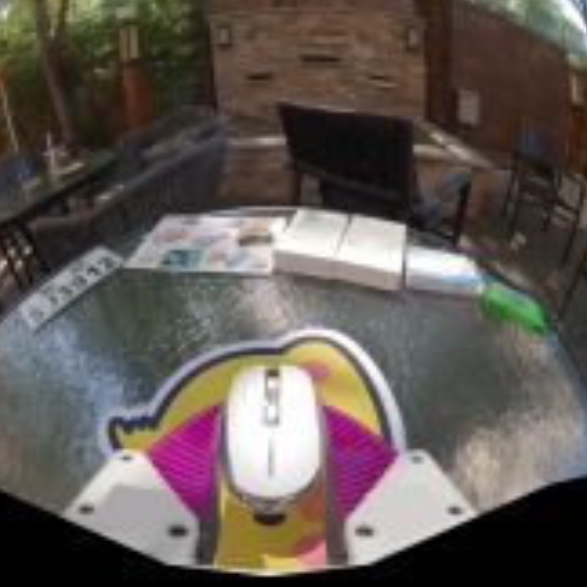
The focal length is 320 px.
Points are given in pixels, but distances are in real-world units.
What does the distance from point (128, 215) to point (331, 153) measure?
580mm

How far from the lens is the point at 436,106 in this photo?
3.01 m

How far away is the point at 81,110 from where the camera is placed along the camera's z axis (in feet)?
9.62

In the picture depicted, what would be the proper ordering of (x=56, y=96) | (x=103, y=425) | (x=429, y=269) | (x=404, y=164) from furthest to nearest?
1. (x=56, y=96)
2. (x=404, y=164)
3. (x=429, y=269)
4. (x=103, y=425)

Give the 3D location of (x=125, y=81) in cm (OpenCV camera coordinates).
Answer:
(-166.1, -216.4, 232.3)

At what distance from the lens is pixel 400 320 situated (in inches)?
13.61

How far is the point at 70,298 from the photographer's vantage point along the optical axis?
1.215ft

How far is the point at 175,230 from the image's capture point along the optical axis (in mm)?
507

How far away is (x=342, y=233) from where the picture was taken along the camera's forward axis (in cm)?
43.9

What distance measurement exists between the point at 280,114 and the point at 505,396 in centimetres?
96.5

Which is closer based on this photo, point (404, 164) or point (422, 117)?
point (404, 164)

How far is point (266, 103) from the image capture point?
11.136 ft

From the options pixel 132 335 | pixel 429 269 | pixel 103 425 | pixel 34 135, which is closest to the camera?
pixel 103 425

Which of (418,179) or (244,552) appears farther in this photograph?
(418,179)

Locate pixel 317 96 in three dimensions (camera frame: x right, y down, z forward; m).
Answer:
(0.327, -2.363, 3.274)

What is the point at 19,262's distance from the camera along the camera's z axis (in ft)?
5.90

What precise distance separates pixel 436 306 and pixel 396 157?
1.644ft

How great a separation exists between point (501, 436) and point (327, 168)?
34.13 inches

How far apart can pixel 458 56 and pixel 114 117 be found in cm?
466.1

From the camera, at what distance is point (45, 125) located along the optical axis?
2863 mm

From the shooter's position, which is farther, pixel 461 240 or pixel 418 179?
pixel 418 179

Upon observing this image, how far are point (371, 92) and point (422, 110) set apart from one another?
673 millimetres

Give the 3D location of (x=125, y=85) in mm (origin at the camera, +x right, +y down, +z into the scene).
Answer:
(-1671, -2139, 2357)
